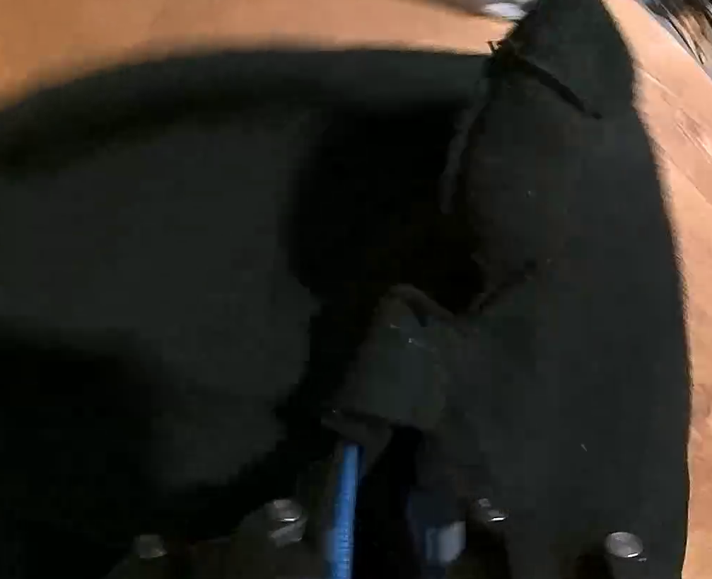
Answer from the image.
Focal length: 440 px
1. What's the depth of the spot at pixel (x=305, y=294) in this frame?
approx. 6.0 in
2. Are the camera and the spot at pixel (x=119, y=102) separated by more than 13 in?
no
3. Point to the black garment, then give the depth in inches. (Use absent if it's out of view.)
(x=142, y=254), 5.6 in
